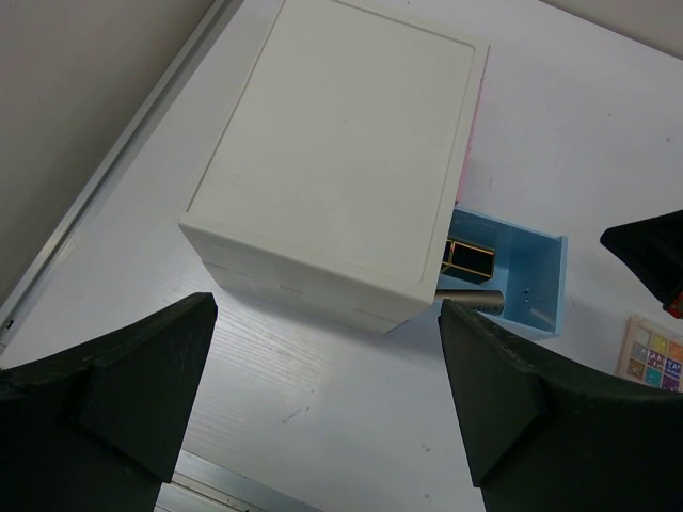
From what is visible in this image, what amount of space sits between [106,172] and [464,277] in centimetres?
38.9

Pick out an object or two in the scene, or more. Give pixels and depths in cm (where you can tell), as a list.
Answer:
- gold lipstick tube (476, 301)
- black-gold tube (471, 258): 33.6 cm
- box (331, 160): 28.5 cm

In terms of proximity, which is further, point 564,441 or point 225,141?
point 225,141

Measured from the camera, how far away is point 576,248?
471mm

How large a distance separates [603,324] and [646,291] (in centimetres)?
7.1

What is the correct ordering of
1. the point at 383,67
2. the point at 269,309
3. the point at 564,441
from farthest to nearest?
the point at 269,309 → the point at 383,67 → the point at 564,441

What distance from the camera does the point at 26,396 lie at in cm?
6.2

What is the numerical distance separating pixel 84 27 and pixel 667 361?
0.683 m

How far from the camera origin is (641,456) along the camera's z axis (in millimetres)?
54

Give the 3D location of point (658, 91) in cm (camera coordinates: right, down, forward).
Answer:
(43.1, -22.9, 56.3)

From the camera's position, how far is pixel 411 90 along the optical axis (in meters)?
0.309

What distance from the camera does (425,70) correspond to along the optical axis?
31.6cm

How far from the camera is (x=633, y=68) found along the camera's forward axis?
571mm

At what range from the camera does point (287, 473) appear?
369mm

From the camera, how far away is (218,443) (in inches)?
14.60

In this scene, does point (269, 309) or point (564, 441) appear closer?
point (564, 441)

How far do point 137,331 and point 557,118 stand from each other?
0.568 metres

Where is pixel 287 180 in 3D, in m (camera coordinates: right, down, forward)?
(-0.036, -0.052, 0.277)
